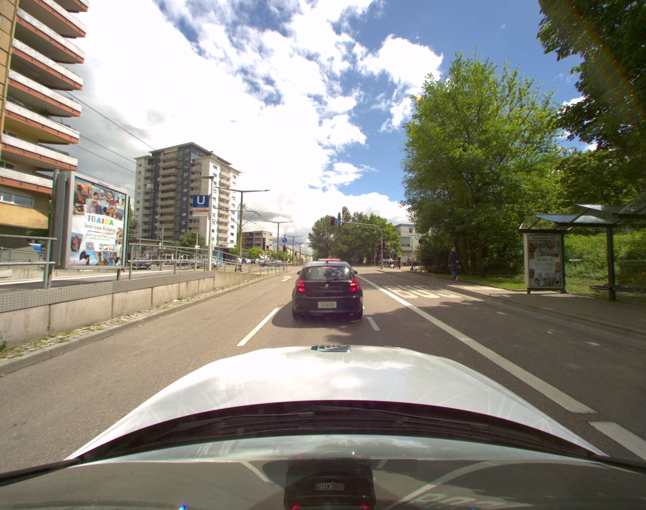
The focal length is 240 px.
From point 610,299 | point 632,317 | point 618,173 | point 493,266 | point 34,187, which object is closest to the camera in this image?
point 632,317

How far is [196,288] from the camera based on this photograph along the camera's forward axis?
8970mm

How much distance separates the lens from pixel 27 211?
2142 centimetres

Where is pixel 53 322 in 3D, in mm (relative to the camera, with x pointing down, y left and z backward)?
(1201, 4842, -4277)

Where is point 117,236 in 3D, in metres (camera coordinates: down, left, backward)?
(-0.38, 4.90, -5.64)

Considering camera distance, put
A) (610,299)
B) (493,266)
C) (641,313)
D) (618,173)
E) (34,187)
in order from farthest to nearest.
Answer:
(34,187) → (493,266) → (618,173) → (610,299) → (641,313)

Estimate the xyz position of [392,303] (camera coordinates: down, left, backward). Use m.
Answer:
(1.56, -2.05, -7.63)

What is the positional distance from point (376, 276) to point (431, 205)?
671 centimetres

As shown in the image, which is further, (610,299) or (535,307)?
(610,299)

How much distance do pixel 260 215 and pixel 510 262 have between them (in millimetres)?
26128

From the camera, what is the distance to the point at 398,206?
16.8m

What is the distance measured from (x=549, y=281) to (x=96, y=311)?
539 inches

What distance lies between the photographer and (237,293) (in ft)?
33.0

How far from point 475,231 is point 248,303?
15109mm

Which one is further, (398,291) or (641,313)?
(398,291)

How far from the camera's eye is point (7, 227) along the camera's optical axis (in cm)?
2109

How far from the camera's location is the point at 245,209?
29323mm

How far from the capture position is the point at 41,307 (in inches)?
162

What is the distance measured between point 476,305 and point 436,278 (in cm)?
819

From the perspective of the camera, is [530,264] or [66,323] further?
[530,264]

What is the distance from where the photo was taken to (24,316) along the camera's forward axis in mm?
3874

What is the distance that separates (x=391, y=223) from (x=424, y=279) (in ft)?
148

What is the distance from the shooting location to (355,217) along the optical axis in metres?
72.3
